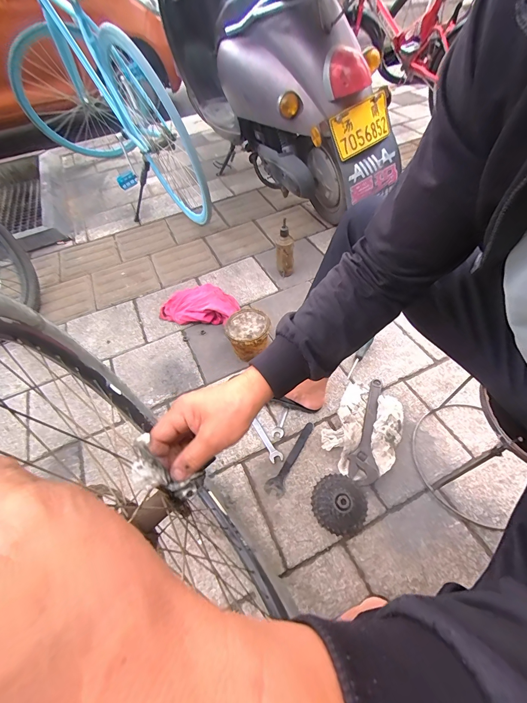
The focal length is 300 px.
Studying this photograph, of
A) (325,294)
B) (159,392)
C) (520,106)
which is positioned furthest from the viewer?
(159,392)

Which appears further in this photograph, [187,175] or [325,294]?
[187,175]

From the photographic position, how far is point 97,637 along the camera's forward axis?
7.6cm

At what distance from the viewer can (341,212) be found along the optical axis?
1181mm

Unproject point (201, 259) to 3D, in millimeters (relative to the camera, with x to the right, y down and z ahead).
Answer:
(-257, -384, 1259)

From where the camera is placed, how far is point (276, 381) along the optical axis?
15.28 inches

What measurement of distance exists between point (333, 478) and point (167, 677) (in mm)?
685

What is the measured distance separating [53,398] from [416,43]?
228.0 cm

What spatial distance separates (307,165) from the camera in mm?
1183

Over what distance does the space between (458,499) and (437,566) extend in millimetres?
146

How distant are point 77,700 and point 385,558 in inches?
28.30

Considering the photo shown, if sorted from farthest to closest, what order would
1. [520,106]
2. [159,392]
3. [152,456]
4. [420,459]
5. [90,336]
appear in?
[90,336]
[159,392]
[420,459]
[152,456]
[520,106]

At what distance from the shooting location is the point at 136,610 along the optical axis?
0.276ft

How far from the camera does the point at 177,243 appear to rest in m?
1.32

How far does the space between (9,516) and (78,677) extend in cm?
5.4

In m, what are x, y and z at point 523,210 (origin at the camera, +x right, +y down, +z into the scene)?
(0.175, -0.095, 0.204)

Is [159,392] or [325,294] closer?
[325,294]

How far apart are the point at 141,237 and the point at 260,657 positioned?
1540 millimetres

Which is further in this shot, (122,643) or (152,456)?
(152,456)

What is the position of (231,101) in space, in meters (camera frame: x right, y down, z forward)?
(-0.125, -0.993, 1.203)

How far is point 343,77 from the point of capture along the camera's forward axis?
84.1 cm

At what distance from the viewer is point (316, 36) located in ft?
2.73

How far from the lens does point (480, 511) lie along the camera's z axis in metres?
0.66
